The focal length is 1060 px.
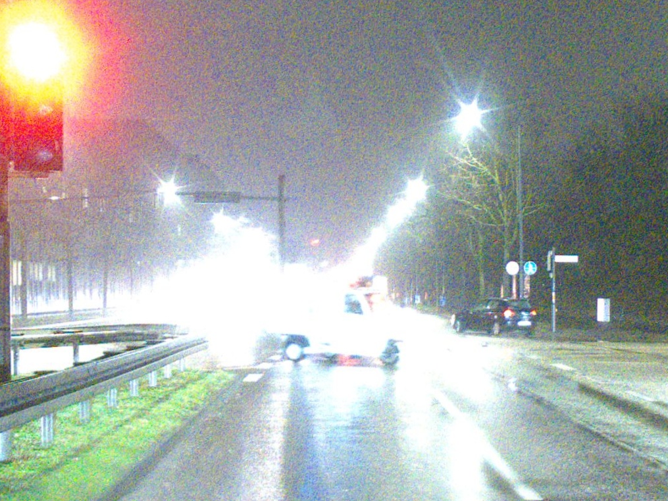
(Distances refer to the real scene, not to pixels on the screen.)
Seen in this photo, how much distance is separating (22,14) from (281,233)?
3682 cm

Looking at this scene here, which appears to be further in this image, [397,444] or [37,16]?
[397,444]

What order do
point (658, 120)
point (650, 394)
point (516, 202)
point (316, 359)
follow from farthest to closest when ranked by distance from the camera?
point (658, 120) > point (516, 202) > point (316, 359) > point (650, 394)

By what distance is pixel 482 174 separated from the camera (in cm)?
5810

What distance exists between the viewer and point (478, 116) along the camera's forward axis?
175 feet

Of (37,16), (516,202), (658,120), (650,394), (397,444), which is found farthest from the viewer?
(658,120)

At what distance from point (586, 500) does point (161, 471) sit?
3653 mm

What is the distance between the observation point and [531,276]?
52.5 m

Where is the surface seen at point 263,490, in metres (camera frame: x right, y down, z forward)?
(-0.56, 1.84, 8.50)

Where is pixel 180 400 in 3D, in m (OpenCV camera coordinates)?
(-1.95, 1.82, 13.51)

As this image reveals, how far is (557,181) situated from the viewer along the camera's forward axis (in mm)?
58435

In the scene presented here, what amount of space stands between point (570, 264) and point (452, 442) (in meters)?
35.9

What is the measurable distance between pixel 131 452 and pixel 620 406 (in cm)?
781

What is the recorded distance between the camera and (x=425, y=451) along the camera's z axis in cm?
1077

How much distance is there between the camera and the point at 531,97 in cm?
5490

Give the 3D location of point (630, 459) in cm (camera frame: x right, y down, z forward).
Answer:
(290, 194, 1019)

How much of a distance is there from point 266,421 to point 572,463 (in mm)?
4317

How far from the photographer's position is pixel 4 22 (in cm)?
881

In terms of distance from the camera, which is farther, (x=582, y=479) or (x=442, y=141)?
(x=442, y=141)

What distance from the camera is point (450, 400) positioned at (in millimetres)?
15775

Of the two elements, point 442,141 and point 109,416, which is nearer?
point 109,416

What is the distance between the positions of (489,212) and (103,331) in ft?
133

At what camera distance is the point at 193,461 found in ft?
32.8
